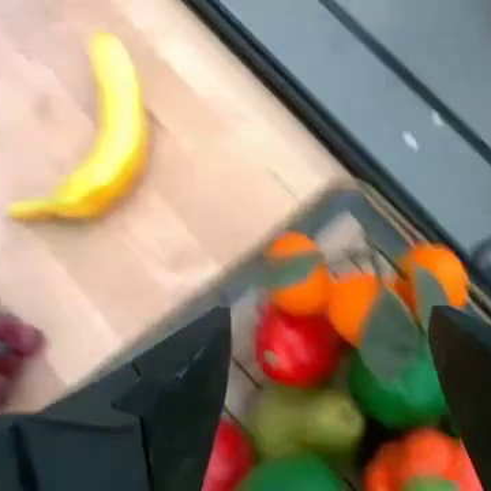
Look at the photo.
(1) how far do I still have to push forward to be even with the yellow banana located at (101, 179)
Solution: 9.3 inches.
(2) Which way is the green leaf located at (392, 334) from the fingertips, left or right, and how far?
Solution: 1.7 inches right.
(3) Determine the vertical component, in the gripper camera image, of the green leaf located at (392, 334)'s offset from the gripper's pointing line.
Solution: 2.5 inches down.
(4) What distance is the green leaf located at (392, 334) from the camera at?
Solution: 8.7 inches.
